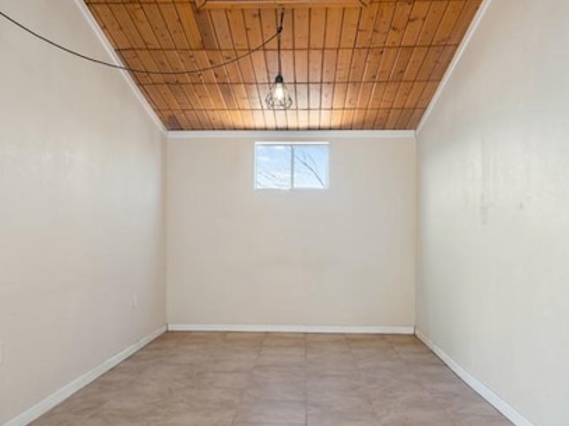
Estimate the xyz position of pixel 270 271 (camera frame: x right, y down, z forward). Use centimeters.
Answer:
(-17, 73, 544)

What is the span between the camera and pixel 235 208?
5488 millimetres

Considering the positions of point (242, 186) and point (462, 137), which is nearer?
point (462, 137)

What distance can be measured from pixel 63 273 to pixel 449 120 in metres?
3.46

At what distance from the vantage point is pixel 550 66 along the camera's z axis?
2.37 metres

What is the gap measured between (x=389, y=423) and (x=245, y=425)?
0.87 meters

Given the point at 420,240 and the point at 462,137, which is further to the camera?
the point at 420,240

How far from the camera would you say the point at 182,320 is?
17.8 ft

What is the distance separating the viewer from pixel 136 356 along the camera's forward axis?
4.18 meters

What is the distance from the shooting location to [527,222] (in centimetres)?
256

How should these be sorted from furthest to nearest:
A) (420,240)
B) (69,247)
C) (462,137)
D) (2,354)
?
(420,240), (462,137), (69,247), (2,354)

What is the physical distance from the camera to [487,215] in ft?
10.4

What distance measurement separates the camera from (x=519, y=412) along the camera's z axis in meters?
2.54

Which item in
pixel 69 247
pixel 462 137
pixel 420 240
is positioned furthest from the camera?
pixel 420 240

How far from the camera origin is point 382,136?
5.46m

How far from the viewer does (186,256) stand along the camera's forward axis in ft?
17.9

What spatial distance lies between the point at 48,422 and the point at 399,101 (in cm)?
416

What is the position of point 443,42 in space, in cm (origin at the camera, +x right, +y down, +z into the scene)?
(132, -140, 376)

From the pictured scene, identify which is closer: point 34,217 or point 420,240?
point 34,217

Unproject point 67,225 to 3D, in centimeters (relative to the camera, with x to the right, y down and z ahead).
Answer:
(-152, 9, 312)

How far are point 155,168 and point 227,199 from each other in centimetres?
92

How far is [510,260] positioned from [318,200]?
2.92 m

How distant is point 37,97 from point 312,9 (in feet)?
6.62
